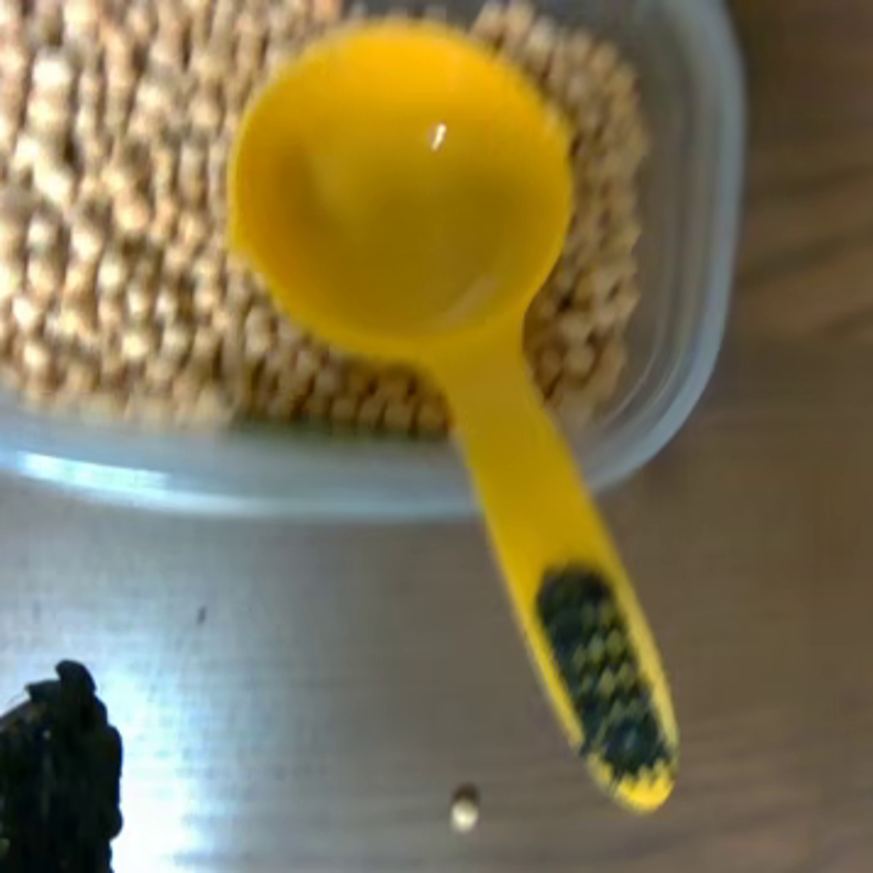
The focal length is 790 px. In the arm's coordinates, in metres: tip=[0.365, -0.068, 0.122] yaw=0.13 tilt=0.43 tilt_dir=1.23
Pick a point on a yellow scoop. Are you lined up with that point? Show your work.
Yellow scoop: at (401, 159)
Where the gripper would land: (384, 537)
Error right in the image ≈ 0.000 m
Error up in the image ≈ 0.089 m
Image right, in the arm's axes = (cos(yaw), sin(yaw)) = (cos(0.13), sin(0.13)) = (0.992, 0.130)
Image up, in the arm's axes = (-sin(yaw), cos(yaw)) = (-0.130, 0.992)
Move = error right × image right + error up × image up = 0.000 × (0.992, 0.130) + 0.089 × (-0.130, 0.992) = (-0.012, 0.088) m
Goal = tip + move = (0.365, -0.068) + (-0.012, 0.088) = (0.353, 0.020) m
Length of the move = √((-0.012)² + 0.088²) = 0.089 m
Lined up (within 0.02 m)? 0.089 ≥ 0.02, so no
